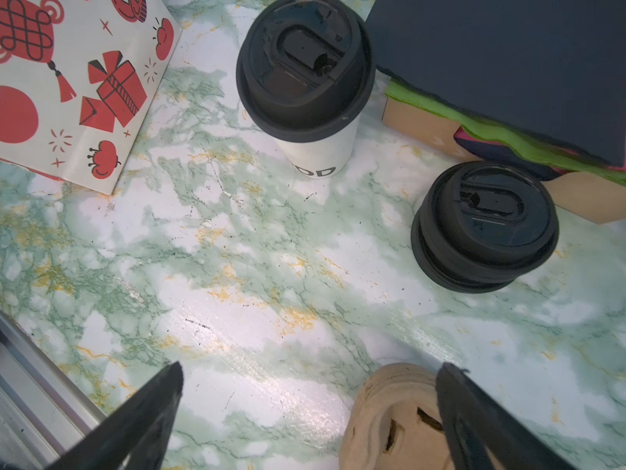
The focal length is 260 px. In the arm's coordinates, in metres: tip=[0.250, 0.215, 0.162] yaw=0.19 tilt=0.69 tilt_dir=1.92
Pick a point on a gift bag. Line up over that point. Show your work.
Gift bag: at (34, 80)
Going straight down, the gripper lands at: (325, 322)
Gap right in the image ≈ -0.230 m
Gap up in the image ≈ 0.185 m
Image right, in the arm's axes = (cos(yaw), sin(yaw)) = (cos(0.19), sin(0.19)) = (0.982, 0.189)
Image up, in the arm's axes = (-sin(yaw), cos(yaw)) = (-0.189, 0.982)
Move = gap right · image right + gap up · image up = -0.230 · (0.982, 0.189) + 0.185 · (-0.189, 0.982) = (-0.261, 0.138) m
Goal = tip + move = (0.250, 0.215) + (-0.261, 0.138) = (-0.011, 0.353) m
Length of the move = √((-0.261)² + 0.138²) = 0.295 m
Lined up already (within 0.02 m)? 0.295 ≥ 0.02, so no
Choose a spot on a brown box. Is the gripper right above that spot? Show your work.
Brown box: at (595, 198)
Going straight down, the gripper lands at: (325, 322)
Gap right in the image ≈ 0.205 m
Gap up in the image ≈ 0.090 m
Image right, in the arm's axes = (cos(yaw), sin(yaw)) = (cos(0.19), sin(0.19)) = (0.982, 0.189)
Image up, in the arm's axes = (-sin(yaw), cos(yaw)) = (-0.189, 0.982)
Move = gap right · image right + gap up · image up = 0.205 · (0.982, 0.189) + 0.090 · (-0.189, 0.982) = (0.184, 0.127) m
Goal = tip + move = (0.250, 0.215) + (0.184, 0.127) = (0.434, 0.342) m
Length of the move = √(0.184² + 0.127²) = 0.224 m
Lined up (within 0.02 m)? 0.224 ≥ 0.02, so no
